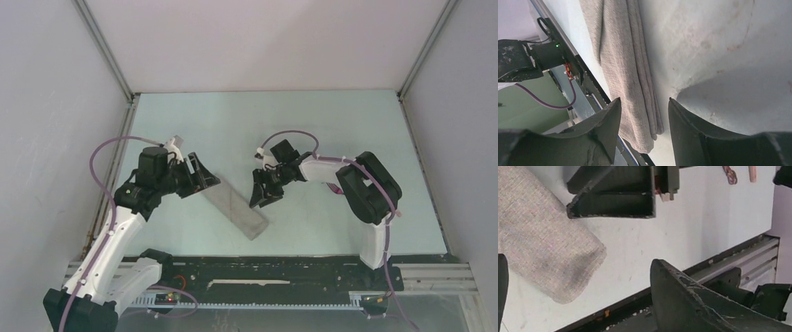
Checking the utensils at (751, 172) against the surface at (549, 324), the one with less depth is the surface at (549, 324).
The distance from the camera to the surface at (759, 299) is 58.0 centimeters.
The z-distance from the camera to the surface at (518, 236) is 30.2 centimeters.
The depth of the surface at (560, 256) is 34.1 centimeters.
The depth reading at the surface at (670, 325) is 11.9 centimeters.
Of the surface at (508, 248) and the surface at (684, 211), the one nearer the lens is the surface at (508, 248).
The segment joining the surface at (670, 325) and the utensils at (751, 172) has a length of 63.8 centimeters.
